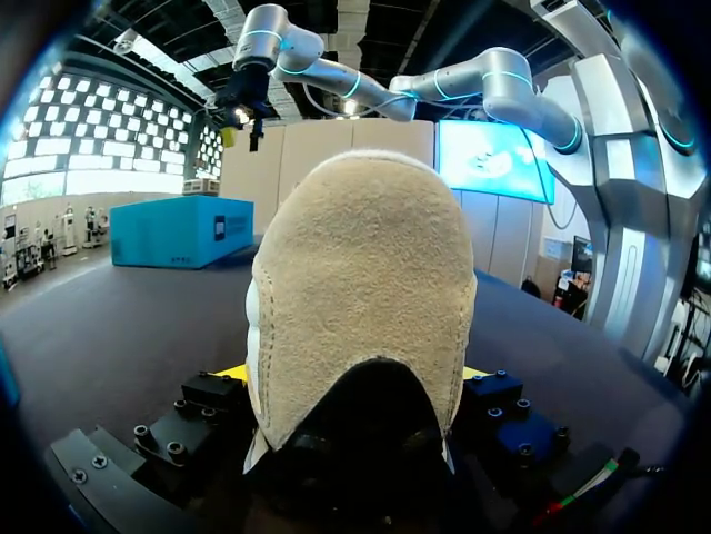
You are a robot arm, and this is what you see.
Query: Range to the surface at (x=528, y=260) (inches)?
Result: 90.5 in
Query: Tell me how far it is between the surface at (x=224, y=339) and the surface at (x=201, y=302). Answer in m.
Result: 0.104 m
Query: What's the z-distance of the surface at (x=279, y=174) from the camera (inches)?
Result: 89.4 in
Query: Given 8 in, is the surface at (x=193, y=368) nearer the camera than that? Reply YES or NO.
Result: YES
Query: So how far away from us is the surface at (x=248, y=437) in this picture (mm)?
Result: 63 mm
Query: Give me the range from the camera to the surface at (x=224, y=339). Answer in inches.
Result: 7.0 in
